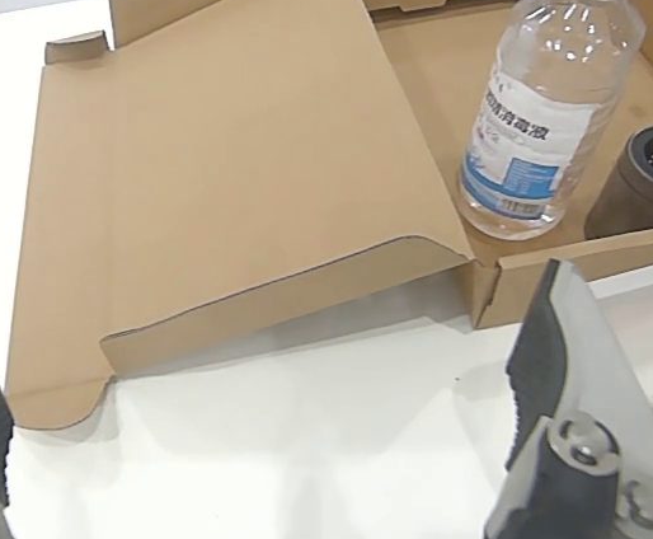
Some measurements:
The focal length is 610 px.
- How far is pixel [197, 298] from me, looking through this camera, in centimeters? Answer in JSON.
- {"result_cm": 34.1}
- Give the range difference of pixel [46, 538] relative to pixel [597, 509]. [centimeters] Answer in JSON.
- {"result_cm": 21.6}
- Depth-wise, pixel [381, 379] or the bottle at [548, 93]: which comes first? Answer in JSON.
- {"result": "bottle at [548, 93]"}
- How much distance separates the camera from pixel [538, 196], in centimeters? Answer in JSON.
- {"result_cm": 35.9}
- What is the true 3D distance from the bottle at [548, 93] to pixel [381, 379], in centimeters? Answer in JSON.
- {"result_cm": 17.0}
